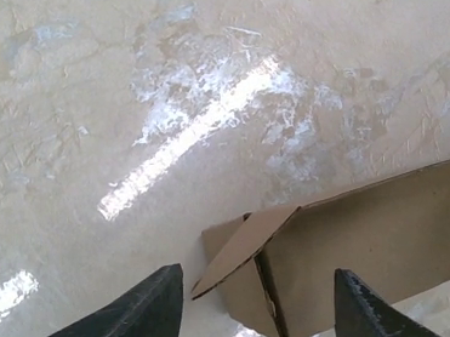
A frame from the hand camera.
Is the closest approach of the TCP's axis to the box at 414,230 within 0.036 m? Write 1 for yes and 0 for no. 0
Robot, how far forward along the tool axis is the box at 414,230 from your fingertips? ~0.039 m
